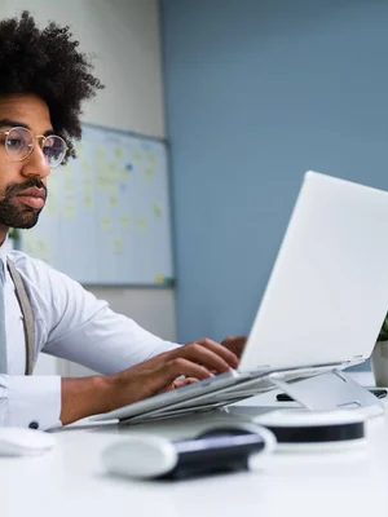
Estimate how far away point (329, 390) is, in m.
1.125
